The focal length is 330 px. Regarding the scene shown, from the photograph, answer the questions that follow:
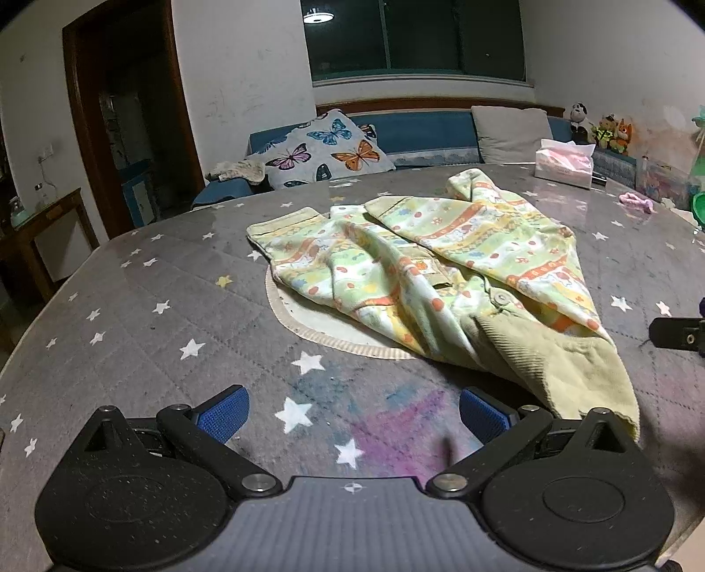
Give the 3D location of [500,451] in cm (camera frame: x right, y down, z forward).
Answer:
(3.6, 3.6, 7.1)

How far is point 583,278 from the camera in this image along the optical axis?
0.825 feet

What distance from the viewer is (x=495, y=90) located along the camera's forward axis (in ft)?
7.16

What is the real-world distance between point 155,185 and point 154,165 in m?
0.30

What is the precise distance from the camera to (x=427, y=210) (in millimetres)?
383

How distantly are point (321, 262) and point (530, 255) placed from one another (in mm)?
201

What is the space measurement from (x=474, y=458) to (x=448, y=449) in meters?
0.10

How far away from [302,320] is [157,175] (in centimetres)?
388.1

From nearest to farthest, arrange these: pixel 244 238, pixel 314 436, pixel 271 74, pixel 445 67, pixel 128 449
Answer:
pixel 128 449
pixel 314 436
pixel 244 238
pixel 271 74
pixel 445 67

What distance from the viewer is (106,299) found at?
34.6 centimetres

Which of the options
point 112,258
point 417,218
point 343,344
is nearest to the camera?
point 343,344

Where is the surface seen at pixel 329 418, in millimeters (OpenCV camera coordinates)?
(-15, 65, 187)

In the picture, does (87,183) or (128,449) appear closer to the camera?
(128,449)

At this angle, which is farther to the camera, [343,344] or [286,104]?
[286,104]

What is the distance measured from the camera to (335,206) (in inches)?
17.50

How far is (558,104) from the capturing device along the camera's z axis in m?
1.99

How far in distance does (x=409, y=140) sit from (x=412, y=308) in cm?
187.6

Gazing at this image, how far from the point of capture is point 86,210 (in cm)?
170.7

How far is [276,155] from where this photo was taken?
1492 mm

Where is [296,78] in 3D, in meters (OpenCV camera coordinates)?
(-0.354, -1.400, 1.594)

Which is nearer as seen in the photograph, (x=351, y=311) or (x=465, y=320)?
(x=465, y=320)

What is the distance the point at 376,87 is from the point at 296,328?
249.0cm

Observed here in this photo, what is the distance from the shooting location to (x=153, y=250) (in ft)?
1.49
